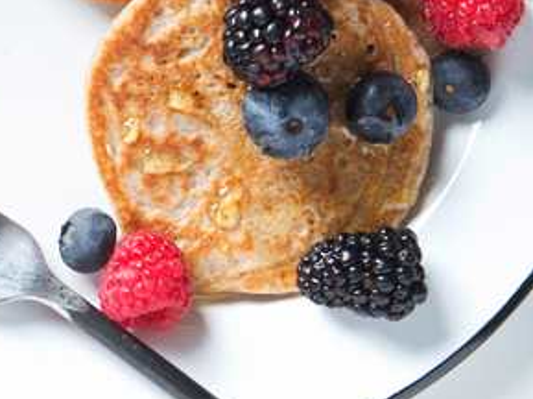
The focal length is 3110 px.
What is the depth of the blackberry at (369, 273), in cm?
71.0
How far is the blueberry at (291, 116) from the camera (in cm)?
70.9
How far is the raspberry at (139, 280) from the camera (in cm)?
72.0
